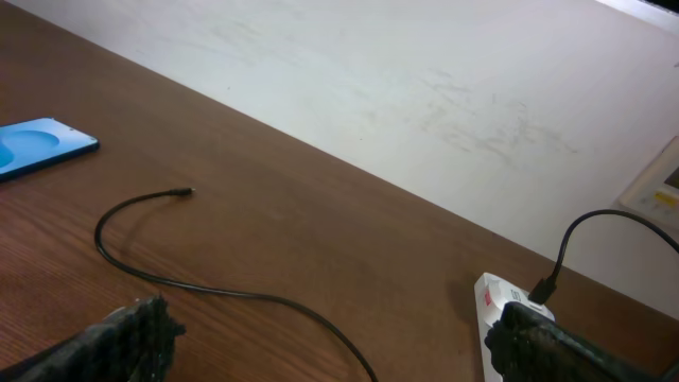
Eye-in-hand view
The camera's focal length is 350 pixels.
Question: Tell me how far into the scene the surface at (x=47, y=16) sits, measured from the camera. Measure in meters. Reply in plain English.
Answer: The range from the camera to the surface at (x=47, y=16) is 0.680 m.

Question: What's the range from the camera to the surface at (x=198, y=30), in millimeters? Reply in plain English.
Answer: In this image, the depth of the surface at (x=198, y=30) is roughly 616 mm.

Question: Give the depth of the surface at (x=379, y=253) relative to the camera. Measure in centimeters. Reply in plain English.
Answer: The distance from the camera to the surface at (x=379, y=253) is 43.6 cm.

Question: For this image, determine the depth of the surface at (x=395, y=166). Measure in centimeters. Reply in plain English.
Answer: From the lens, the surface at (x=395, y=166) is about 62.2 cm away.

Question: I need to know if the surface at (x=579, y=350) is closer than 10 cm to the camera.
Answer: yep

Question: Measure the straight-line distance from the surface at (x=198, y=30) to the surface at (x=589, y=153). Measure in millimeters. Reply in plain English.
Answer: The distance of the surface at (x=198, y=30) from the surface at (x=589, y=153) is about 691 mm.

